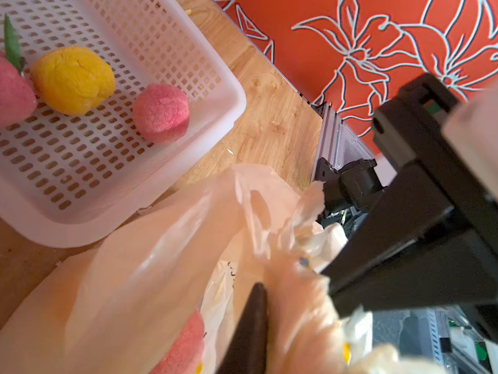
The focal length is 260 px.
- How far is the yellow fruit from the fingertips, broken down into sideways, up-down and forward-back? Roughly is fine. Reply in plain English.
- You'd move 0.20 m left, 0.03 m up and 0.19 m forward.
